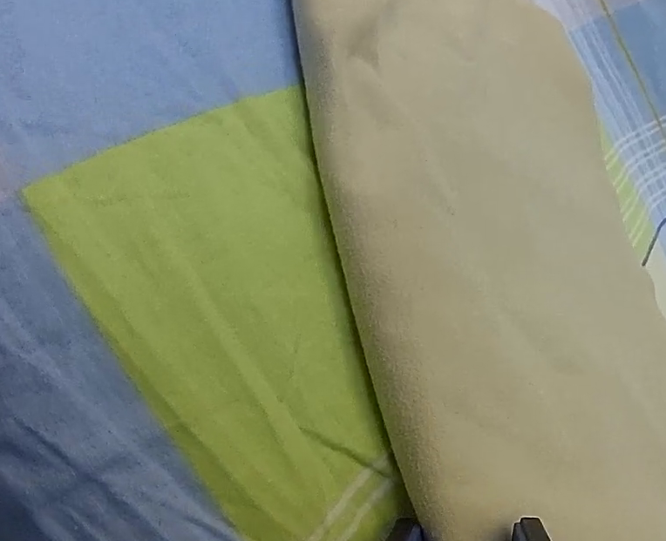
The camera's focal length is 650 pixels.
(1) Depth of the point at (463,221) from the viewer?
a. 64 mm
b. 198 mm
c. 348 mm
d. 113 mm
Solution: b
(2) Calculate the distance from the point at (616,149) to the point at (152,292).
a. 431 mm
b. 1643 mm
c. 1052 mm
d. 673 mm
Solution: a
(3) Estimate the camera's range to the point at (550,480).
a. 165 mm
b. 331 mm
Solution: a
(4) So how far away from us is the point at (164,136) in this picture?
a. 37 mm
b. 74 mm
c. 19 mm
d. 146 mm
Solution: d
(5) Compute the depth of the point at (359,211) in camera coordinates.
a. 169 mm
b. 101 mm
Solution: a
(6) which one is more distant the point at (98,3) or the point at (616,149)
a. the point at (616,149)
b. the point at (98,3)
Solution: a
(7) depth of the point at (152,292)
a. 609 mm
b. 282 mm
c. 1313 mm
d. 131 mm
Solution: d
